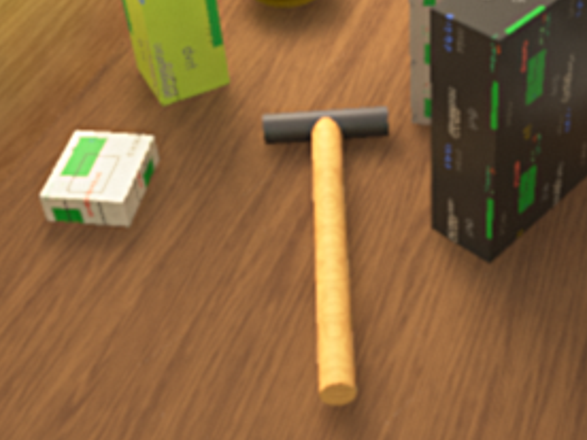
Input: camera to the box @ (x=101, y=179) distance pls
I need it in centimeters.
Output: About 89.0 centimetres
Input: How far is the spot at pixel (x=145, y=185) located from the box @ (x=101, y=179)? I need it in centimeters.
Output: About 4.2 centimetres
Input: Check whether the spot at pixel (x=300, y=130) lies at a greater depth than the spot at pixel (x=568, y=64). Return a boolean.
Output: True
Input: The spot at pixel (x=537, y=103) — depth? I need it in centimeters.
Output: About 74.8 centimetres
